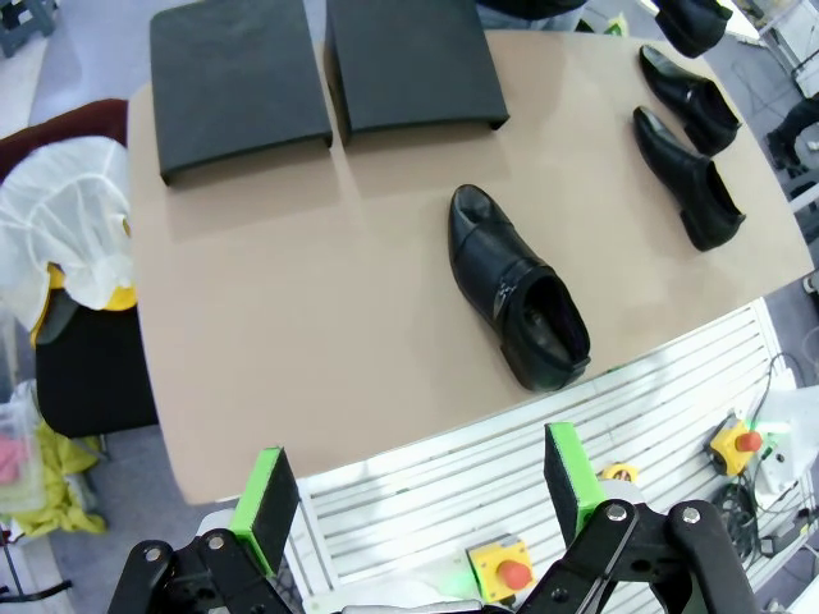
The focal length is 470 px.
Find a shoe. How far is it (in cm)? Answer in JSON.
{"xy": [513, 288], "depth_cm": 49.0}
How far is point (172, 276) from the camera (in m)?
0.506
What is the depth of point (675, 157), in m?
0.631
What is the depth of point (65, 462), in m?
1.014
